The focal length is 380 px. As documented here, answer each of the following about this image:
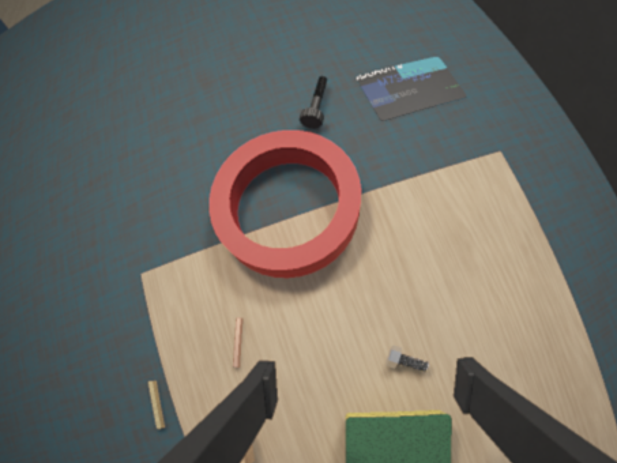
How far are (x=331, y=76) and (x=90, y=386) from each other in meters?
0.325

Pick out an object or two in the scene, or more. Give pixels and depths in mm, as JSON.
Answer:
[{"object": "card", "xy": [410, 87], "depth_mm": 309}, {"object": "bolt", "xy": [405, 360], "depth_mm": 227}]

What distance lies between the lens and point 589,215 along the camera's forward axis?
256 millimetres

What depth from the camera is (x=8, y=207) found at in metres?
0.311

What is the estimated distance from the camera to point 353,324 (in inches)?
9.69

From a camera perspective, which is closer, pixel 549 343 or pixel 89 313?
pixel 549 343

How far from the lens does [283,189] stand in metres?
0.284

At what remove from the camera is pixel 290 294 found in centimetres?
25.7

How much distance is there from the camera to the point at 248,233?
0.275 m

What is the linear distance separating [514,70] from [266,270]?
0.985ft

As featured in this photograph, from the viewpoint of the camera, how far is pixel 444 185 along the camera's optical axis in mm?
275

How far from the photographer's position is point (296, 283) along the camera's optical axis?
25.9 cm

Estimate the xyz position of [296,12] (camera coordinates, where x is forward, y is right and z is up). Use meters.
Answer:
(0.356, -0.018, 0.230)

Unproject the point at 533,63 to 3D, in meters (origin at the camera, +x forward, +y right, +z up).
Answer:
(0.606, 0.430, 0.341)

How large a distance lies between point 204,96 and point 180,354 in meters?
0.222

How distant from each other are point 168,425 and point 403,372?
16.9 centimetres
